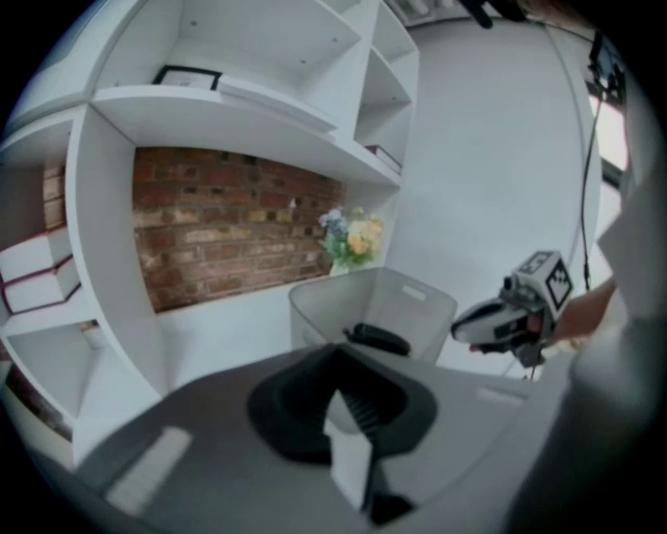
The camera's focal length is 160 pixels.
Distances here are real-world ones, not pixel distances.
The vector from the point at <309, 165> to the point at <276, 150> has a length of 13.0 centimeters.
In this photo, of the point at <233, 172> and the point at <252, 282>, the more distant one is the point at <252, 282>.
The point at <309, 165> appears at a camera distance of 41.6 centimeters.
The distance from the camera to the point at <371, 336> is 44.0 centimeters.
